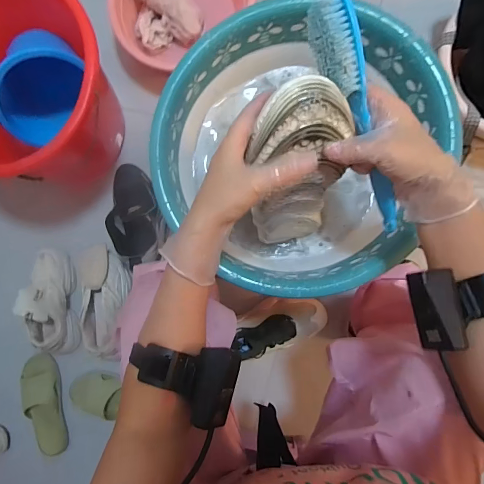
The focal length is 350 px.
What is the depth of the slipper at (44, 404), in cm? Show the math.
Opposite edges: (36, 353), (50, 456)
True size across the line of sight ≈ 25.5 cm
Size in pixels = sqrt((50 - 36)^2 + (456 - 353)^2) = 104 px
Depth = focal length * true size / size in pixels = 350 * 25.5 / 104 = 85.8 cm
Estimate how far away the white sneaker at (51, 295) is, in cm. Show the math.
Opposite edges: (42, 250), (51, 353)
True size across the line of sight ≈ 23.4 cm
Size in pixels = sqrt((51 - 42)^2 + (353 - 250)^2) = 103 px
Depth = focal length * true size / size in pixels = 350 * 23.4 / 103 = 79.5 cm
